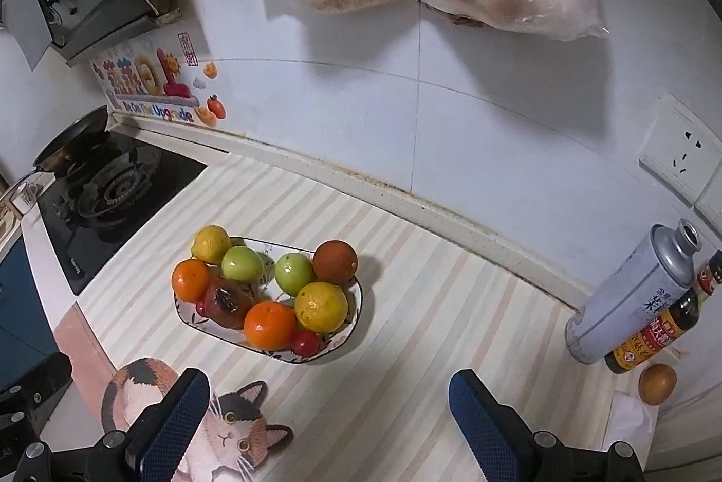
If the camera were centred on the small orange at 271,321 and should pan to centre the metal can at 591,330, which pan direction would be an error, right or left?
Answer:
Left.
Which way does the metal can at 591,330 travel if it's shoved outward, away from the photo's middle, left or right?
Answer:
Right.
